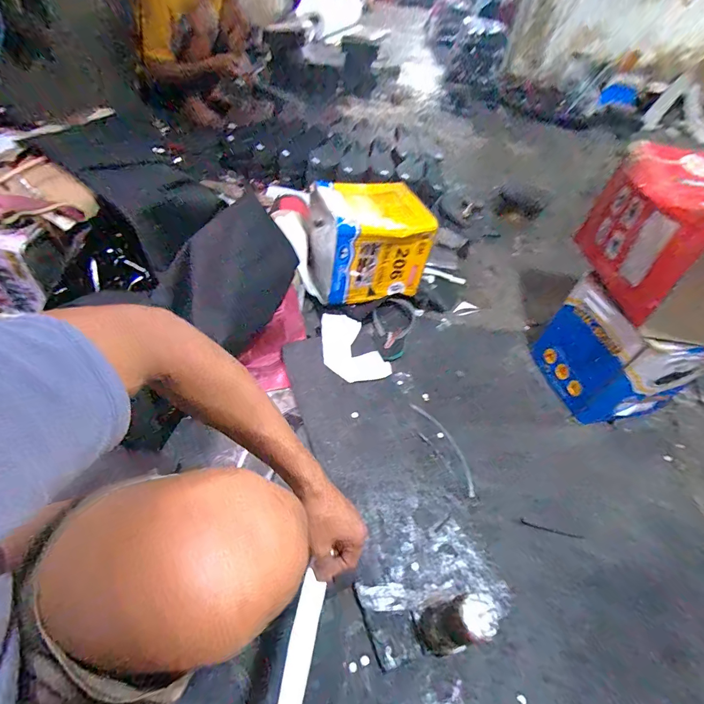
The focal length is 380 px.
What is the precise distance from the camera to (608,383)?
2.613 feet

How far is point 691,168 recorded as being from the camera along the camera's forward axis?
729mm

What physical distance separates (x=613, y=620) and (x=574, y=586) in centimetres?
6.5

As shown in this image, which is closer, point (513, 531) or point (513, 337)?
point (513, 531)

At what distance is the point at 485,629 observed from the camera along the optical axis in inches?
18.46

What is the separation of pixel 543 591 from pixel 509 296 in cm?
83.6

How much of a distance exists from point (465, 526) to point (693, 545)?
0.44 meters

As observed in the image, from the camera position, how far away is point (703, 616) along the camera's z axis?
631 mm

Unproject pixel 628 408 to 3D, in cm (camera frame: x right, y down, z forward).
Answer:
(60.5, 12.4, 83.0)

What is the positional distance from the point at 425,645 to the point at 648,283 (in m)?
0.72

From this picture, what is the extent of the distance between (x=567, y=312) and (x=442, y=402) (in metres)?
0.34

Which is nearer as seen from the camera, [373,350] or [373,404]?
[373,404]

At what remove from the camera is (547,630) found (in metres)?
0.61

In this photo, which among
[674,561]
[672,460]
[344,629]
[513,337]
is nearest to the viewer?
[344,629]

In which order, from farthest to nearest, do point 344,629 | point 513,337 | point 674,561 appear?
1. point 513,337
2. point 674,561
3. point 344,629

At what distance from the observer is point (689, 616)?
2.066 feet

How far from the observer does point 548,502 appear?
76.4 cm

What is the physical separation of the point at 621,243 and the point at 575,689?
75.5 centimetres

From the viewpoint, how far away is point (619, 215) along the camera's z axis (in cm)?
73.5

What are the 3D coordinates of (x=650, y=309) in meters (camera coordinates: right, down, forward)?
(0.524, -0.075, 0.666)

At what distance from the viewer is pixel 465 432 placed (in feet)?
2.73

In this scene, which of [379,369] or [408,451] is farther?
[379,369]

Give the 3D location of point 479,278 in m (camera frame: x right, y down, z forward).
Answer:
(0.413, -0.238, 1.232)
